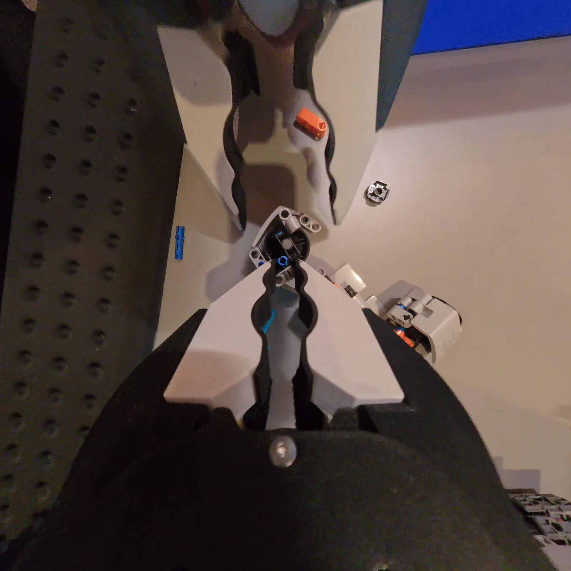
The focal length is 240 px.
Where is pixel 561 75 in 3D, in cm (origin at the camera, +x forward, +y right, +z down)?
(18.0, 20.7, -15.7)

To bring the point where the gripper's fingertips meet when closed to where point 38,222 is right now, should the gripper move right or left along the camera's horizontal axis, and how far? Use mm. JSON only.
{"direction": "left", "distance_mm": 162}

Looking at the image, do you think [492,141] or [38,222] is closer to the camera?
[38,222]

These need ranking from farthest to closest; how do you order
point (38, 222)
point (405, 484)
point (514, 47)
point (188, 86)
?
point (514, 47) → point (38, 222) → point (188, 86) → point (405, 484)

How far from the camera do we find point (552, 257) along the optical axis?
0.607 feet

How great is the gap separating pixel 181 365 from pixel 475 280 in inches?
8.38

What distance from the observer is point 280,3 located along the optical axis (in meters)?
0.097

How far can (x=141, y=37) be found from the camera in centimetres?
8.7

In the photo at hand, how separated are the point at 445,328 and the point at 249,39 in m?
0.241

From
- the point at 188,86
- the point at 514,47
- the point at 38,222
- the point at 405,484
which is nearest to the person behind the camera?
the point at 405,484

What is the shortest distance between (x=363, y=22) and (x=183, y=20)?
62mm

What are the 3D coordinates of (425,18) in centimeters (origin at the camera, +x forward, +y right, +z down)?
(14.6, 8.6, -16.3)

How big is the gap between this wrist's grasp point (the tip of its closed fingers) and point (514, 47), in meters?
0.236

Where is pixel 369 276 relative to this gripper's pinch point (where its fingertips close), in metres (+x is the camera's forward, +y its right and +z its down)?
(0.031, 0.064, 0.008)

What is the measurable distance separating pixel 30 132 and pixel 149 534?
23.0cm

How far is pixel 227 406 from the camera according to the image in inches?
2.57

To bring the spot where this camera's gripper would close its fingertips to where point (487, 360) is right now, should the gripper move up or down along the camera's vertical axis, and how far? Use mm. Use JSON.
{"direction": "down", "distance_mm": 74}

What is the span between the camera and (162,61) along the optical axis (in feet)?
0.301

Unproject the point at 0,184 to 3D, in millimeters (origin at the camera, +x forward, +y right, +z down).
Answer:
(152, -181, -64)

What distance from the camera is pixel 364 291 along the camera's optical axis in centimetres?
18.4

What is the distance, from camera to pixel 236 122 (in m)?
0.167

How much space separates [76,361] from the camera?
15.9 cm

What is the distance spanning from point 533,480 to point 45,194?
16.38 inches

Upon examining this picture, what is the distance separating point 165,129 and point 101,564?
201 mm

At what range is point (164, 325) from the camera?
0.595 feet

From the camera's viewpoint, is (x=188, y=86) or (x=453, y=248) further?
(x=453, y=248)
